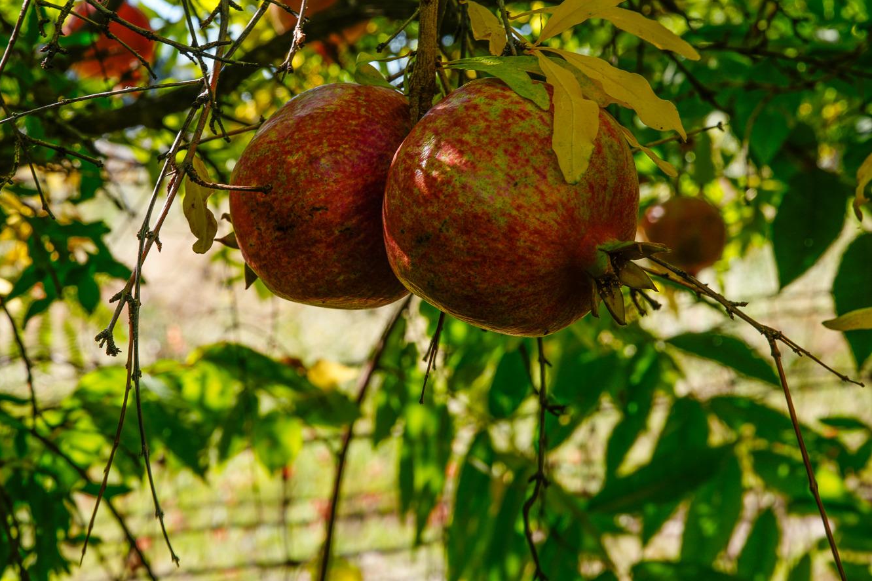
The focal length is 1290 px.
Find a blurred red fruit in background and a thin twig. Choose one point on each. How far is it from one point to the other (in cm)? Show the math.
Blurred red fruit in background: at (113, 50), depth ≈ 95.5 cm
Thin twig: at (740, 313), depth ≈ 41.8 cm
Gap across the image ≈ 35.8 cm
Depth gap = 95.5 - 41.8 = 53.7 cm
Straight-line distance = √(gap across the image² + depth gap²) = √(35.8² + 53.7²) = 64.5 cm
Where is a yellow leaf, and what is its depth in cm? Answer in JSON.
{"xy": [570, 120], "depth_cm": 42.4}
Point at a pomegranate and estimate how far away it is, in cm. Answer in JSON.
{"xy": [510, 215], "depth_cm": 42.2}
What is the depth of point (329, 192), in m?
0.462
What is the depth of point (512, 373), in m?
0.818
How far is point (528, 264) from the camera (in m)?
0.426
